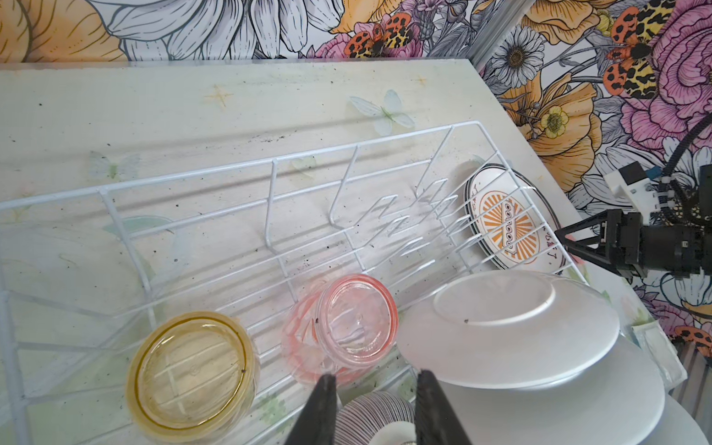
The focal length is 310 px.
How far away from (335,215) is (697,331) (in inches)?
28.75

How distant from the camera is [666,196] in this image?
0.386 metres

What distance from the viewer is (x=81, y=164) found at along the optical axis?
0.315 m

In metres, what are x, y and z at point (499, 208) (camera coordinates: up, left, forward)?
(0.022, -0.239, 0.497)

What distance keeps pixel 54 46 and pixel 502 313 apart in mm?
526

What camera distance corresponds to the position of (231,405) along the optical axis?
179 mm

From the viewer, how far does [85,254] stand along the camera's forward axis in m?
0.285

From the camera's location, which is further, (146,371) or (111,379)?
(111,379)

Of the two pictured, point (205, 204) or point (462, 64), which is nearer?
point (205, 204)

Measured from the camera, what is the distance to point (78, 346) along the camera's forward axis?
0.841 ft

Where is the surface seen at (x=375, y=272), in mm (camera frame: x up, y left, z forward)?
(-56, -25, 377)

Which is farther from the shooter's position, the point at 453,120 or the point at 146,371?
the point at 453,120

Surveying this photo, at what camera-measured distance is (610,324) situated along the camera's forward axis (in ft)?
0.747

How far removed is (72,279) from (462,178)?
494mm

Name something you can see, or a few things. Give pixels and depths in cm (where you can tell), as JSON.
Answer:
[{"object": "amber tumbler", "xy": [192, 375]}, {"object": "pink tumbler", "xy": [343, 326], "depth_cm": 21.8}]

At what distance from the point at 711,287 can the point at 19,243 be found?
3.140 feet

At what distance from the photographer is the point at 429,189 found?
47.2 centimetres

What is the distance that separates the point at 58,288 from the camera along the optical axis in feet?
0.883
